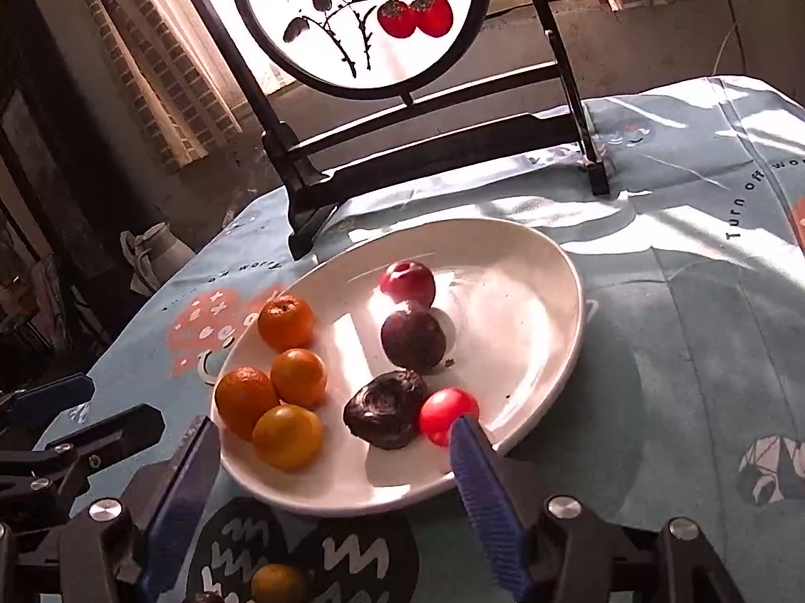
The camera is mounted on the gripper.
**Which direction on screen, down or up, brings the plate at (511, 300) to the dark wrinkled passion fruit at (380, 413)?**
down

**With the red cherry tomato at (444, 406) as the fixed target, is the plate at (511, 300) moved down or up in the image?**
down

**As the image shows it, is the dark wrinkled passion fruit at (380, 413) left or right of the plate at (511, 300)?**
left

